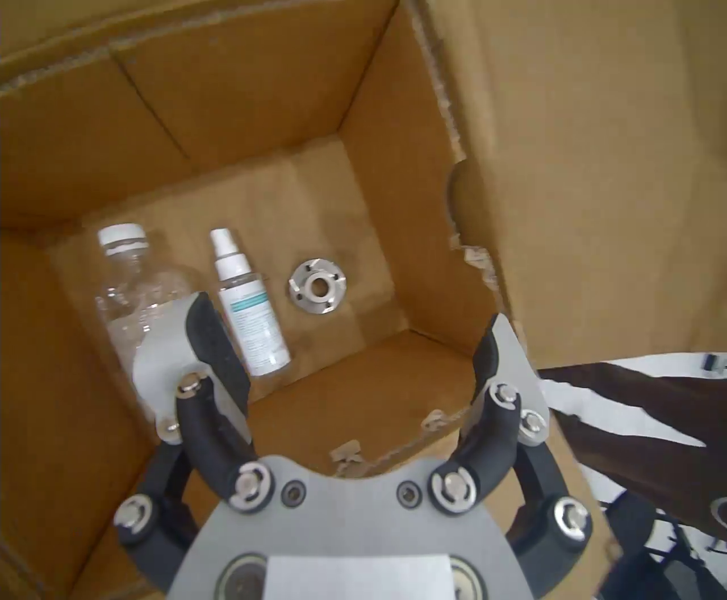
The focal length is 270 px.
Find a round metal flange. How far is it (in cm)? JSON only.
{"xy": [318, 285], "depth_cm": 27.9}
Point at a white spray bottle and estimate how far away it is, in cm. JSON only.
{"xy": [251, 306], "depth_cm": 23.7}
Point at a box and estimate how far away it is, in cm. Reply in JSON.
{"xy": [228, 86], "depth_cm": 15.2}
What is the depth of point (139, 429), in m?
0.237
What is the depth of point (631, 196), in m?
0.122
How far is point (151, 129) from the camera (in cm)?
15.9
